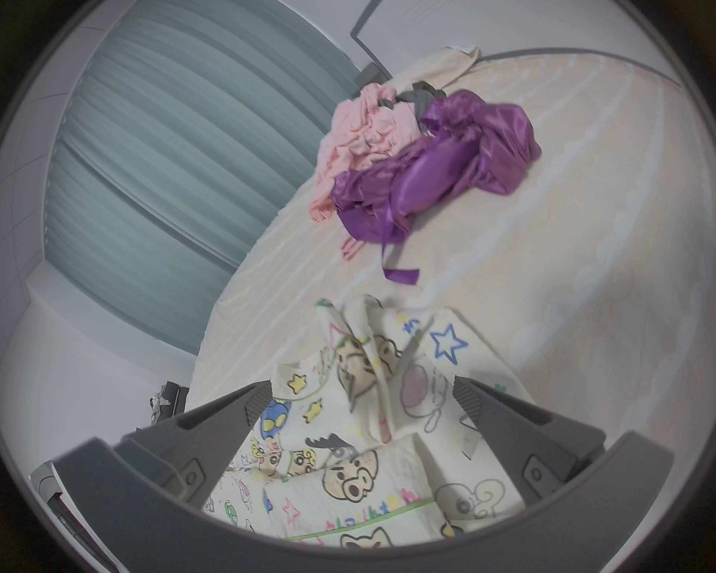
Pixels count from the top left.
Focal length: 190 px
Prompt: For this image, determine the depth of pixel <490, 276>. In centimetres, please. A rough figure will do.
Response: 12

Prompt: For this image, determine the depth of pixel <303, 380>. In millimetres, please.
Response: 183

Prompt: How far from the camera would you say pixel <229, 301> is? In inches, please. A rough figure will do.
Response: 32

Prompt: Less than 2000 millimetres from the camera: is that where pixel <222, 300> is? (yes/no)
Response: yes

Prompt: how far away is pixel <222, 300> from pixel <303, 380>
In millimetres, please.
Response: 1197

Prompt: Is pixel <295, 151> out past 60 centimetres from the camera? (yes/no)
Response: yes

